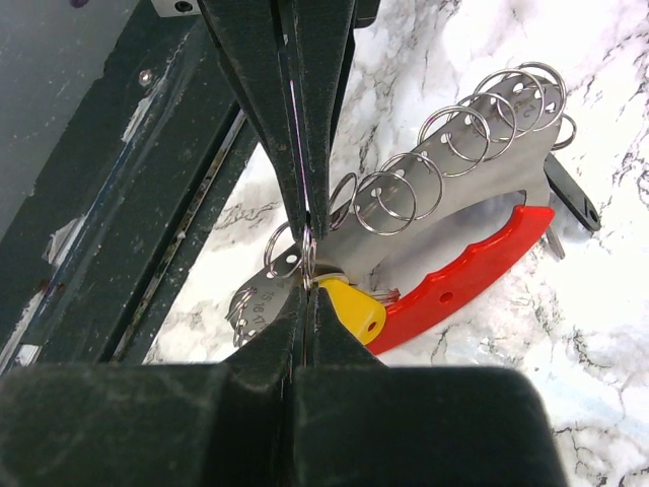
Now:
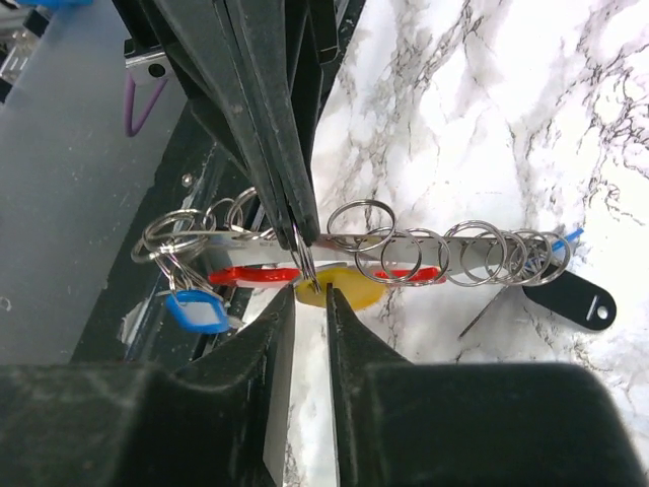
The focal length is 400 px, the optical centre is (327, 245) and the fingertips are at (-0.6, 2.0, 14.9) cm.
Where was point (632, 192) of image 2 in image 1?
out of view
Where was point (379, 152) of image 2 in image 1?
[386, 82]
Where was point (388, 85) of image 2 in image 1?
[409, 1]
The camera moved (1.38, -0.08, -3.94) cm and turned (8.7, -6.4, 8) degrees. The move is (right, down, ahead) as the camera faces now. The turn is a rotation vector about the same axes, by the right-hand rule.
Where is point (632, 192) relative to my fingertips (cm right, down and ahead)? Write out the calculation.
Match in image 1: out of view, so can't triangulate
Estimated depth ≈ 21.0 cm
Right of the camera ≈ 16.3 cm
Down from the camera ≈ -2.8 cm
From the fingertips = (right, down, depth) − fingertips = (16.3, -2.8, 21.0) − (-0.6, 2.0, 14.9) = (16.9, -4.8, 6.1) cm
Between the fingers? no
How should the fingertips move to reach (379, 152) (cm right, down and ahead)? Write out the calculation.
Match in image 1: (386, 82)
Lens distortion: small
With the camera's turn undone = (386, 82) rotated by (-8.7, 6.4, -8) degrees = (410, 137)
Shift in x = 410 − 379 = 31 px
Pixels from centre = 410 − 327 = 83 px
Depth = (focal length × move right − pixels from centre × move ahead) ÷ shift = (400 × 1.38 − 83 × (-3.94)) ÷ 31 = (552 − (-327.02)) ÷ 31 = 879.02 ÷ 31 = 28.4 cm
Right of the camera = (x − centre x) × depth ÷ focal length = (379 − 327) × 28.4 ÷ 400 = 3.7 cm
Down from the camera = (y − centre y) × depth ÷ focal length = (152 − 245) × 28.4 ÷ 400 = -6.6 cm
From the fingertips = (right, down, depth) − fingertips = (3.7, -6.6, 28.4) − (-0.6, 2.0, 14.9) = (4.3, -8.6, 13.5) cm
Between the fingers? no
